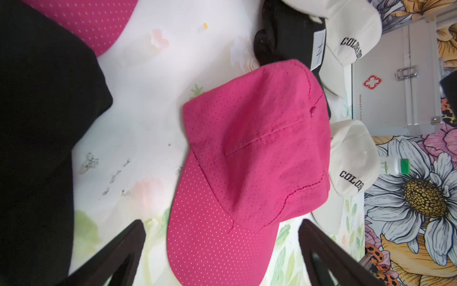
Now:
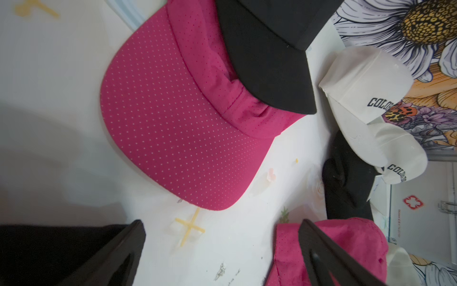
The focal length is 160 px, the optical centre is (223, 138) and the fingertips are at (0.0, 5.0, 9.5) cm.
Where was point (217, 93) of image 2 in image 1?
out of view
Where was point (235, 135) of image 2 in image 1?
out of view
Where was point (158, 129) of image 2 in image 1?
out of view
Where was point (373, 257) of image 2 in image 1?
[291, 91]
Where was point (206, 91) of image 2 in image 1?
out of view
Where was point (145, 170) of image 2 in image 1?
out of view
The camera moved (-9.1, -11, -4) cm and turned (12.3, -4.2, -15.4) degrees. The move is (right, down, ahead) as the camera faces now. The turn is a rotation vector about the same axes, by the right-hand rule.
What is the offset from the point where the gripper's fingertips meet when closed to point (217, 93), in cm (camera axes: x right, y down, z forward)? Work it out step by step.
Match in image 1: out of view, so can't triangulate
Depth ≈ 13.7 cm
Right of the camera ≈ -0.5 cm
Down from the camera ≈ -3.6 cm
Offset = (right, down, depth) - fingertips = (-0.5, -3.6, 13.7) - (0.0, 5.0, 9.5) = (-0.5, -8.6, 4.2) cm
Between the fingers? no
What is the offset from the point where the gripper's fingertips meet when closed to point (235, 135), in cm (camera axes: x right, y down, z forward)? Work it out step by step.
Match in image 1: out of view, so can't triangulate
Depth ≈ 15.5 cm
Right of the camera = (x - centre x) * depth / focal length = (235 - 223) * 15.5 / 160 = 1.2 cm
Down from the camera = (y - centre y) * depth / focal length = (135 - 138) * 15.5 / 160 = -0.3 cm
Offset = (right, down, depth) - fingertips = (1.2, -0.3, 15.5) - (0.0, 5.0, 9.5) = (1.2, -5.3, 6.0) cm
Between the fingers? no
